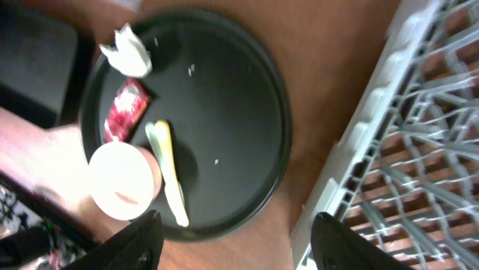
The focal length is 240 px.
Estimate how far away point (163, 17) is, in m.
0.378
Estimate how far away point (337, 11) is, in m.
0.328
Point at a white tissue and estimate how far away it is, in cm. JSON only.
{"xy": [129, 57], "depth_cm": 36.4}
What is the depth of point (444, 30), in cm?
29.0
